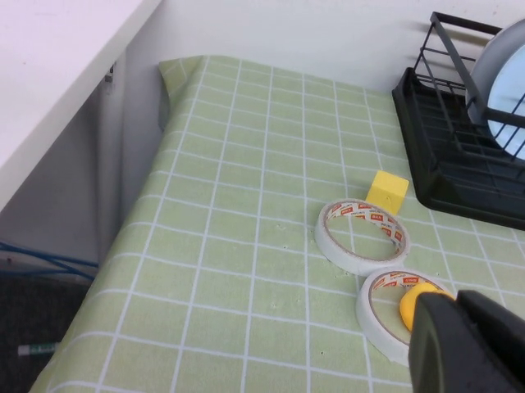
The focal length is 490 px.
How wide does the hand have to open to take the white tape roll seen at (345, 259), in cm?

9.0

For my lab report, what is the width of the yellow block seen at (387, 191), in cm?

3.5

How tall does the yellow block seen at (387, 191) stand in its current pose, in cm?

3.7

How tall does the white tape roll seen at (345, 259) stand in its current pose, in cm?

1.6

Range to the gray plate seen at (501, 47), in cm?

63.5

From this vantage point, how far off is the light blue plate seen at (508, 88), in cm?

63.1

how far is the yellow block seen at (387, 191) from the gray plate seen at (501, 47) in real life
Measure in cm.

28.3

